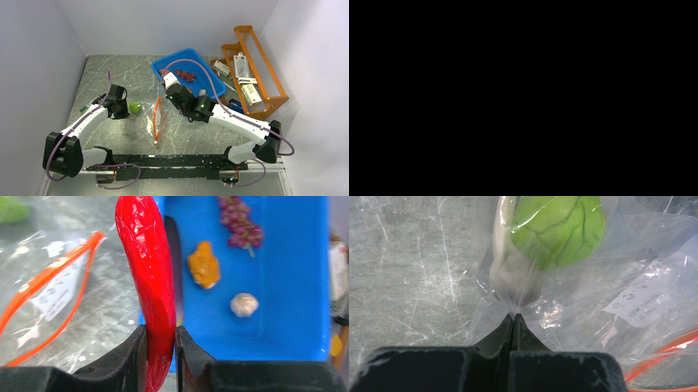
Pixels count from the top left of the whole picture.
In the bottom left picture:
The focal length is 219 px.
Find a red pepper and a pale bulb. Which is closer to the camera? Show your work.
Red pepper: pixel (147, 259), depth ≈ 11.6 cm
Pale bulb: pixel (244, 304), depth ≈ 39.3 cm
Depths: 11.6 < 39.3
Closer: red pepper
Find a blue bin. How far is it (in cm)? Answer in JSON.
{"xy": [295, 284], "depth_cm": 38.9}
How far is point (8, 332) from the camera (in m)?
0.310
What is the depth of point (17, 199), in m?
0.290
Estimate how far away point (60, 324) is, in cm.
33.3
